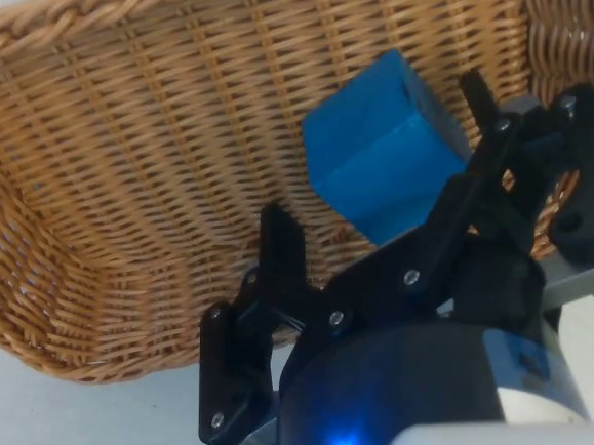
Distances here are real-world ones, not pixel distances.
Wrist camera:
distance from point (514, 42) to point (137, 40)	15.1 cm.
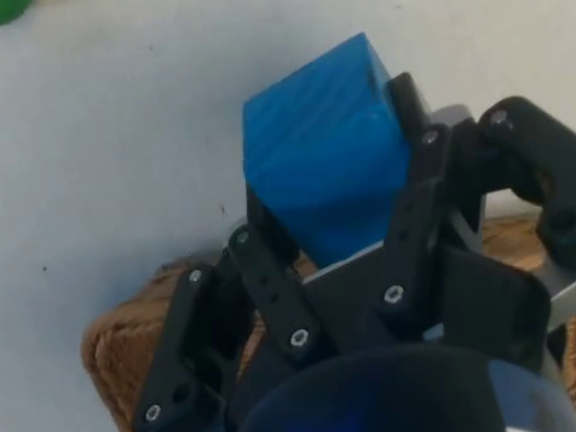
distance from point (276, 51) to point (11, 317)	23.7 cm.
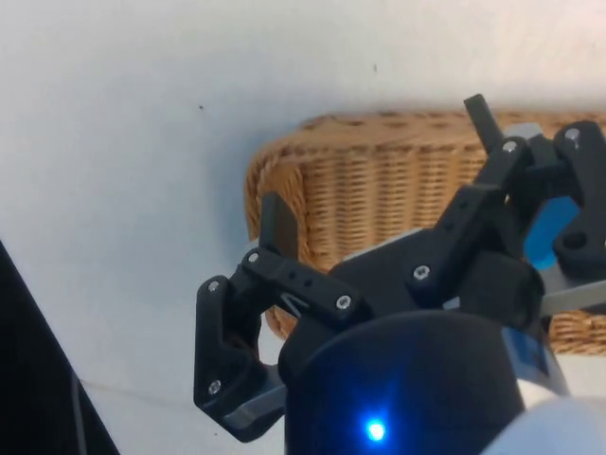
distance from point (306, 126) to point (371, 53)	6.0 cm.
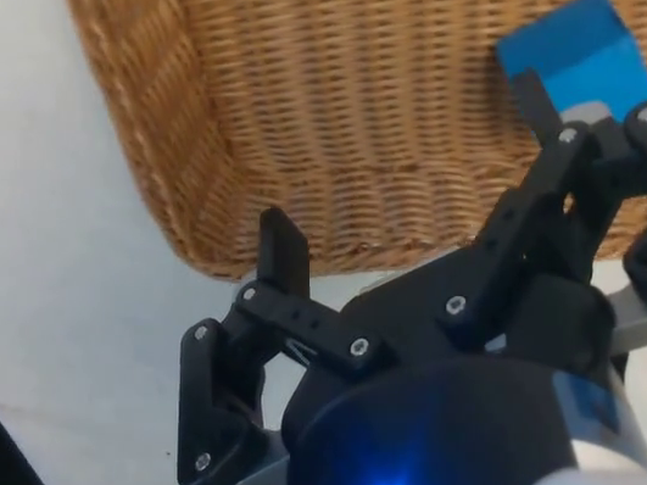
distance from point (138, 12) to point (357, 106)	11.4 cm.
